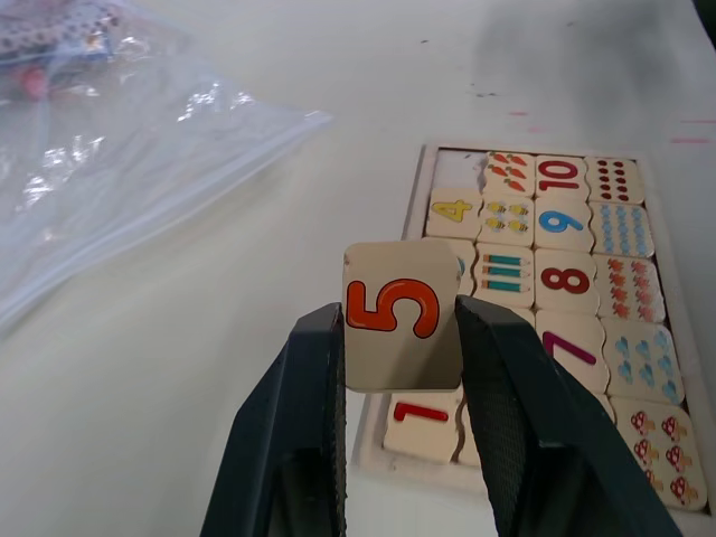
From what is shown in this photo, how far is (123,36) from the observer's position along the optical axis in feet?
1.263

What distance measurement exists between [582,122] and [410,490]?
0.248m

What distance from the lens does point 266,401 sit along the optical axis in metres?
0.069

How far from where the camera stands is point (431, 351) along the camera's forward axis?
0.095 metres

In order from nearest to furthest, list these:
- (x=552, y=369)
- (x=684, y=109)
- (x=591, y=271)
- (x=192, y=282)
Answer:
(x=552, y=369), (x=591, y=271), (x=192, y=282), (x=684, y=109)

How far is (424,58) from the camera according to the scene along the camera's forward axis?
1.137ft

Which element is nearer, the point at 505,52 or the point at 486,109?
the point at 486,109

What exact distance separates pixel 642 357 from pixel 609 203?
0.090 metres

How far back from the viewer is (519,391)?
0.066 meters

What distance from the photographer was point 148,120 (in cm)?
31.6

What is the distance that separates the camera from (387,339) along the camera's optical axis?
96 mm

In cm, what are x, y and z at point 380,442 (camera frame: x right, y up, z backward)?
(0.9, -6.7, -17.1)

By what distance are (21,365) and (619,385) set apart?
27.0 centimetres

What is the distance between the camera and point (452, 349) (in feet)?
0.312

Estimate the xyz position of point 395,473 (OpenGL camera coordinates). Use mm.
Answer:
(14, -77, -165)

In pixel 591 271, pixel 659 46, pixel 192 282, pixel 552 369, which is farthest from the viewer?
pixel 659 46

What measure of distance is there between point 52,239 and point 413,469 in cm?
23.5

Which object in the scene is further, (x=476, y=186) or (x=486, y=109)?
(x=486, y=109)

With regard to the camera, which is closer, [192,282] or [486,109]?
[192,282]

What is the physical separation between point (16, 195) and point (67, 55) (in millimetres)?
143

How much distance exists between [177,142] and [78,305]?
129 millimetres

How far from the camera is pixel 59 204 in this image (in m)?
0.269

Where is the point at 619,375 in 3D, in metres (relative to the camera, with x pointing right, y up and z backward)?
(0.106, -0.043, -0.176)
